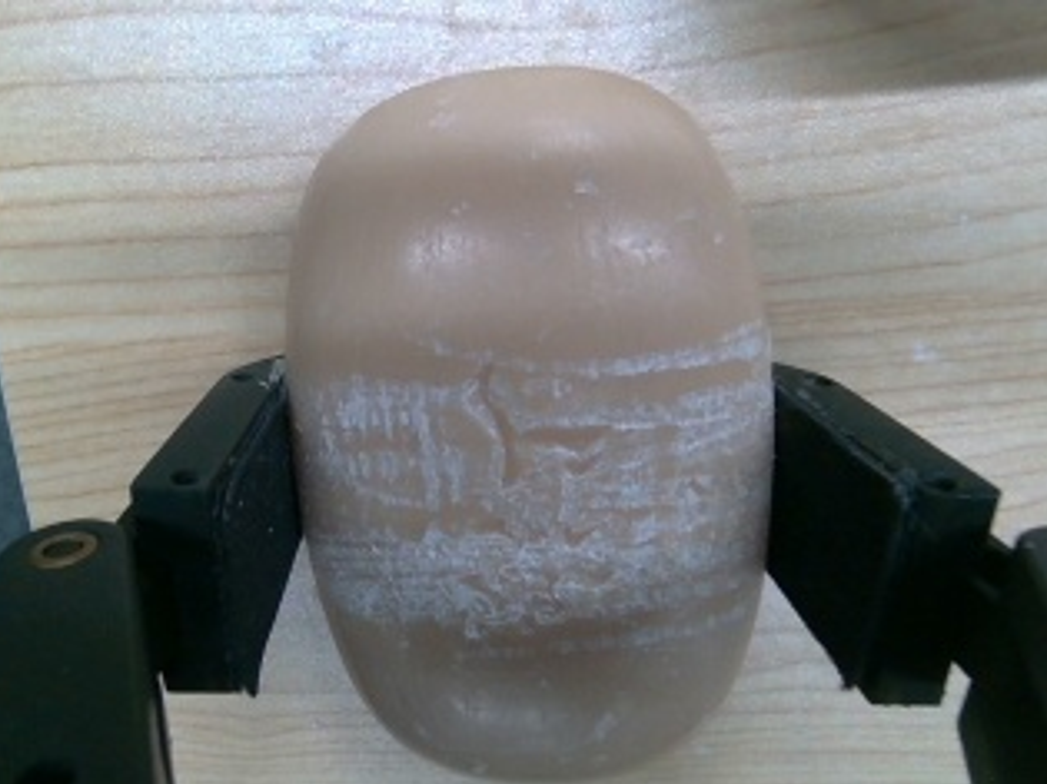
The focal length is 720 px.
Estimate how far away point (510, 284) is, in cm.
6.8
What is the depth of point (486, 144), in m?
0.07
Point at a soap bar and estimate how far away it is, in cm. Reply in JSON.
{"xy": [530, 347], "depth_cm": 6.7}
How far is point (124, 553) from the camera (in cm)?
6.6
